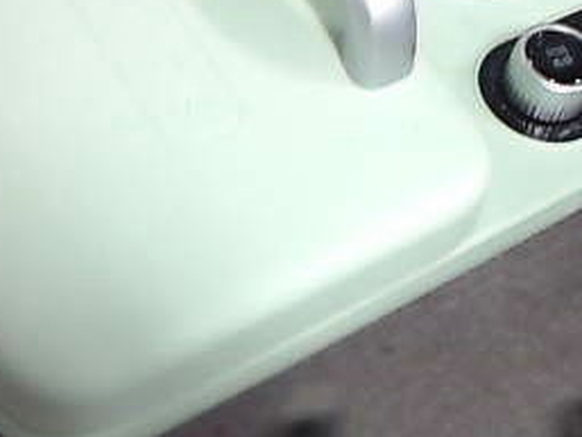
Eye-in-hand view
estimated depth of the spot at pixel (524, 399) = 0.38 metres
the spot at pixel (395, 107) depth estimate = 0.33 metres
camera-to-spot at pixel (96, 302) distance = 0.29 metres
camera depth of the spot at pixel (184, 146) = 0.32 metres
